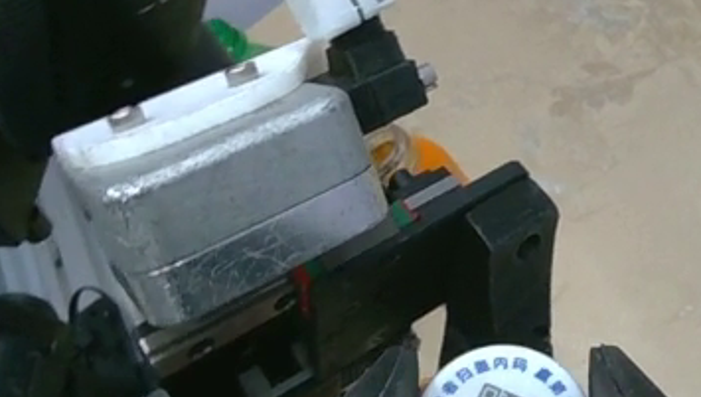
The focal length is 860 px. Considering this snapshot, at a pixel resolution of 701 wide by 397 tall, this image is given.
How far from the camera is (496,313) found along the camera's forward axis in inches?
8.22

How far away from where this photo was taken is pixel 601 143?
548 mm

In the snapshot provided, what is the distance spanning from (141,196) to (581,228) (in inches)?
17.04

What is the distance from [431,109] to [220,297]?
0.51 meters

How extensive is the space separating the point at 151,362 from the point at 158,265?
2.43 inches

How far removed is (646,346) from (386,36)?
1.227ft

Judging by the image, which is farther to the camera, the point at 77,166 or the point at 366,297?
the point at 366,297

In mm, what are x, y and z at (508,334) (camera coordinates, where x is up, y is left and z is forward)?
(-34, -40, 215)

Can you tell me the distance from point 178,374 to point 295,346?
0.03 metres

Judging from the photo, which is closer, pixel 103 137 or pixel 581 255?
pixel 103 137

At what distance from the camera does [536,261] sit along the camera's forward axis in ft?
0.68

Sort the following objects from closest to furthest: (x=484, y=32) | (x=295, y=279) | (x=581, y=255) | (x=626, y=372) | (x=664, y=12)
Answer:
1. (x=626, y=372)
2. (x=295, y=279)
3. (x=581, y=255)
4. (x=664, y=12)
5. (x=484, y=32)

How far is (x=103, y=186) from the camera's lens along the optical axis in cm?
13.4

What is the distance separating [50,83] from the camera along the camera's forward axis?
0.703ft

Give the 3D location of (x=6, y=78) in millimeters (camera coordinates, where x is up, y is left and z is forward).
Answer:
(28, 76, 211)

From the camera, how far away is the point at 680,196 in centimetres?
50.2

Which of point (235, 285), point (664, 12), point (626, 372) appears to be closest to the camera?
point (626, 372)

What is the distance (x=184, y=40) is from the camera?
22.1cm

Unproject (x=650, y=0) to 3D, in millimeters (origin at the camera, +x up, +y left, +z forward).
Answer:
(141, -214, 581)

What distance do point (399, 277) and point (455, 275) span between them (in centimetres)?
1.7

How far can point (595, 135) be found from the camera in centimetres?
55.2

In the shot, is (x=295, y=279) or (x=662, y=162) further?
(x=662, y=162)

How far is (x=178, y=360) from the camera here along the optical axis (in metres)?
0.19
